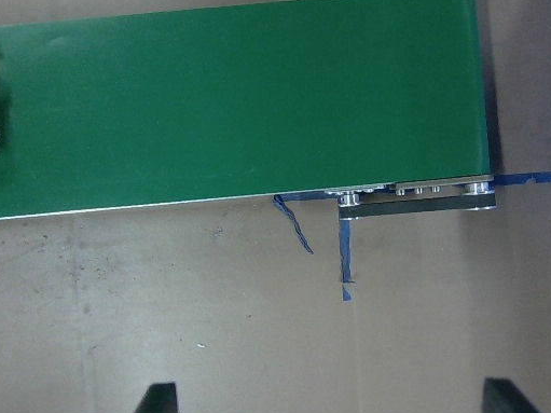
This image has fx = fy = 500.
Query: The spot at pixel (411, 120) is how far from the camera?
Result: ~39.5 cm
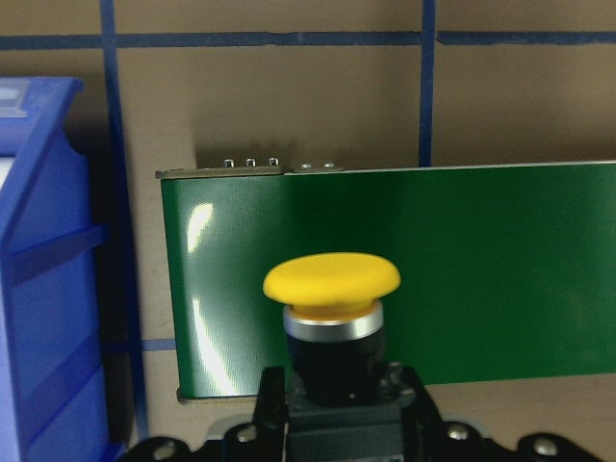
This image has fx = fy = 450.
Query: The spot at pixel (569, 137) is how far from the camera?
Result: ~35.9 cm
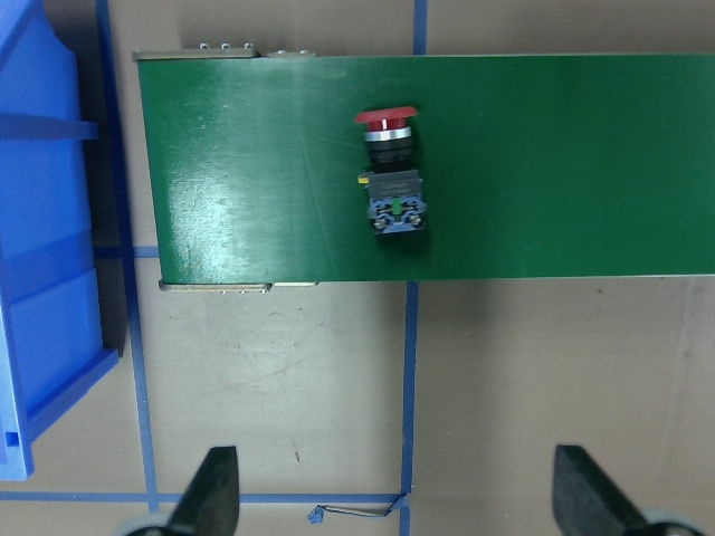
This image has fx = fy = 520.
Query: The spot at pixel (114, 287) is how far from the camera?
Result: ~44.2 cm
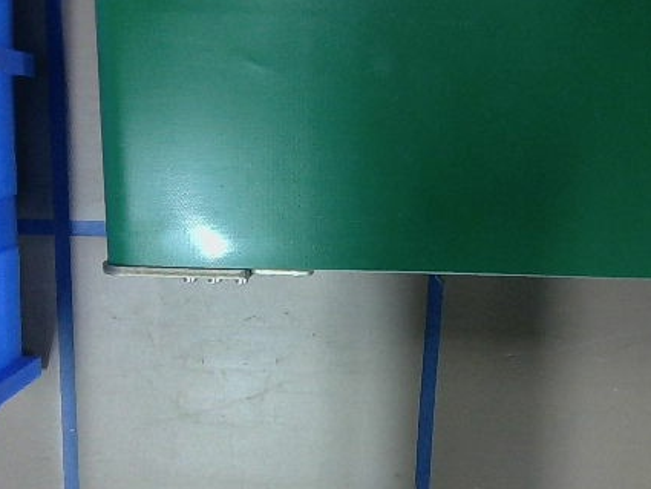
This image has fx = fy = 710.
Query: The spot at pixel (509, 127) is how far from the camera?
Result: ~37.1 cm
